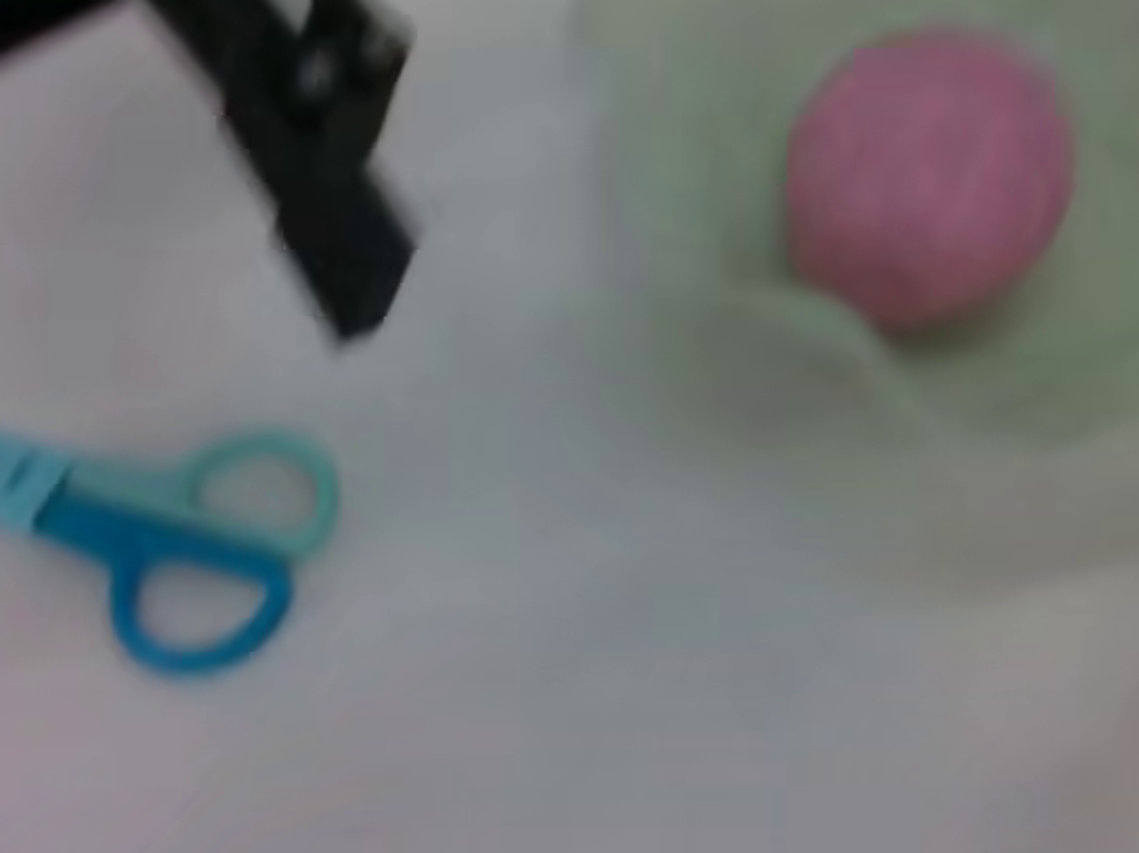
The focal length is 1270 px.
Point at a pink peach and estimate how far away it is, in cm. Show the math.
Position in the image: (930, 175)
Edges: (810, 101), (1041, 251)
Apparent size = √((1041 − 810)² + (251 − 101)²) = 275 px
Actual size ≈ 6.0 cm
Distance = focal length × actual size / apparent size = 1270 × 6.0 / 275 = 27.7 cm
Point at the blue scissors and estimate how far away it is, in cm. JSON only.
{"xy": [183, 552], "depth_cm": 25.8}
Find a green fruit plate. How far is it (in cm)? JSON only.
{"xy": [1112, 374], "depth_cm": 29.9}
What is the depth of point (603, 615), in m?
0.258
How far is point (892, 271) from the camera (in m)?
0.270
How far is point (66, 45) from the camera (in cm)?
35.3
